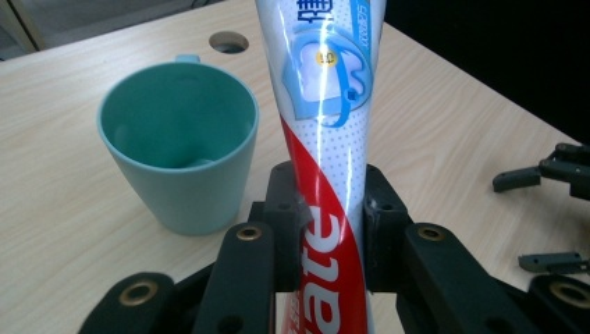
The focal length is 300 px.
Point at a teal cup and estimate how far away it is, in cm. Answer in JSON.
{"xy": [177, 121], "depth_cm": 22.4}
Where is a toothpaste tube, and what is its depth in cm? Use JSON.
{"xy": [322, 32], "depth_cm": 8.2}
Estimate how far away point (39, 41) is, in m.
1.240
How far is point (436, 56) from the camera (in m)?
0.455
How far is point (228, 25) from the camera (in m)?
0.406
